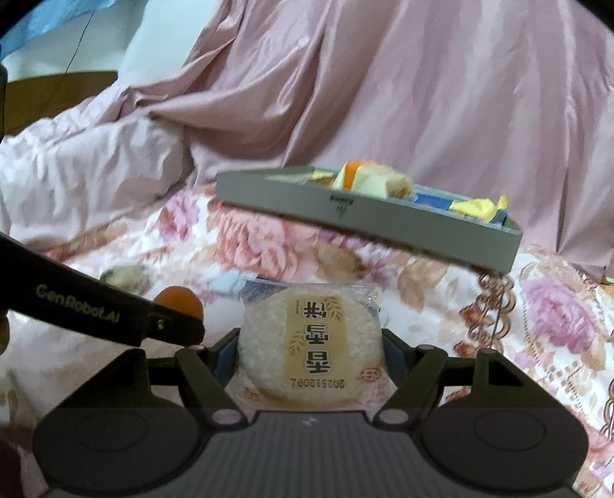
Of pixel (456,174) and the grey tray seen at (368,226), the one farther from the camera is pixel (456,174).
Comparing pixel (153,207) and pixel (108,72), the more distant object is pixel (108,72).
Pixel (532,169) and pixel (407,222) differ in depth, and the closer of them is pixel (407,222).
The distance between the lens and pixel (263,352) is 11.6 cm.
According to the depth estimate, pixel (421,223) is 22.3 cm from the camera.
